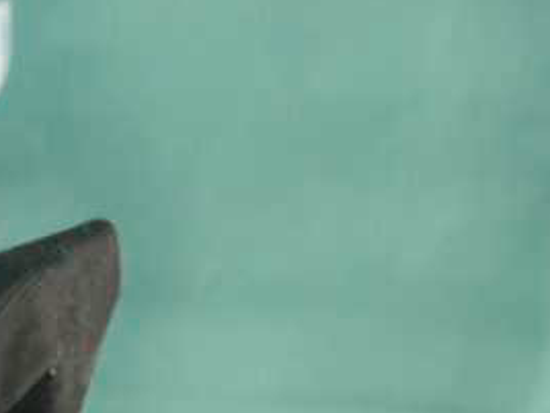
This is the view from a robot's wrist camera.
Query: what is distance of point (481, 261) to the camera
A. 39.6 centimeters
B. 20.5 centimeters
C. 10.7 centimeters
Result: A. 39.6 centimeters
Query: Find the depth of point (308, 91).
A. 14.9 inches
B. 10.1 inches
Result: A. 14.9 inches
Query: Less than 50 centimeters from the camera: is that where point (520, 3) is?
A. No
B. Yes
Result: B. Yes
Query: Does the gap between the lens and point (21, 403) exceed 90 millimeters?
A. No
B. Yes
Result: B. Yes
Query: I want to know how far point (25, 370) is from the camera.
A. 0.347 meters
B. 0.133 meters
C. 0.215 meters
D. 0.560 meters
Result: B. 0.133 meters
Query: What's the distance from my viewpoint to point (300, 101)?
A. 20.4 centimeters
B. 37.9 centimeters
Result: B. 37.9 centimeters
